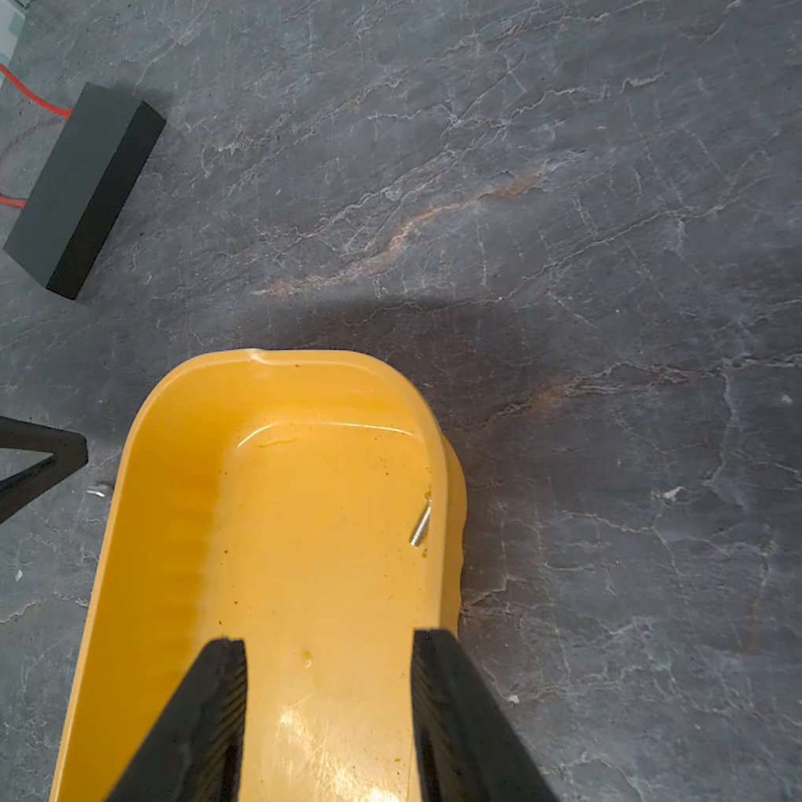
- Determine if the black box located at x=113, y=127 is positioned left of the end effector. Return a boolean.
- True
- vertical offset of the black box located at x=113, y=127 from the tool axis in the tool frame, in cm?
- 6.8cm up.
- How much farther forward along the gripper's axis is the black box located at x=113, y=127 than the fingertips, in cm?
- 40.5cm.
